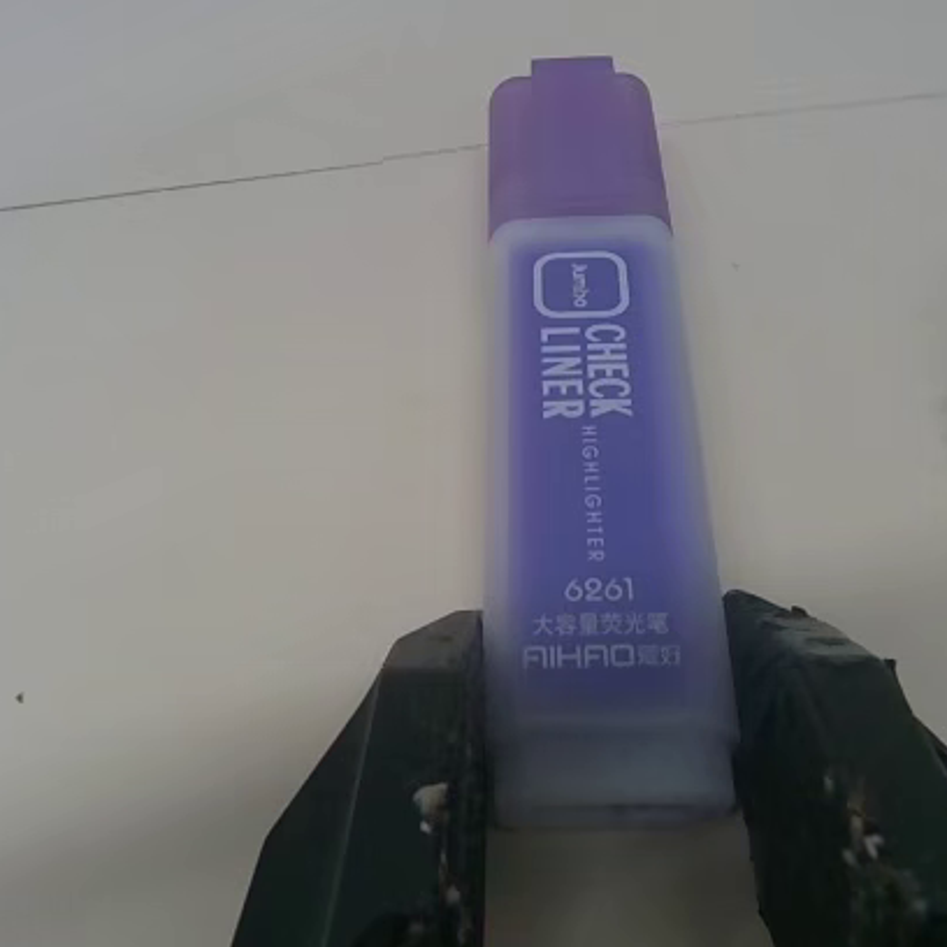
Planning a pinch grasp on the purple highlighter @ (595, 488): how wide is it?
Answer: 2.4 cm
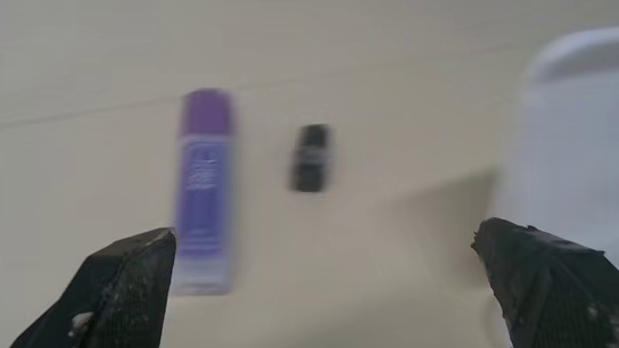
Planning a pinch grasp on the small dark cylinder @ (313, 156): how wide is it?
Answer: 1.7 cm
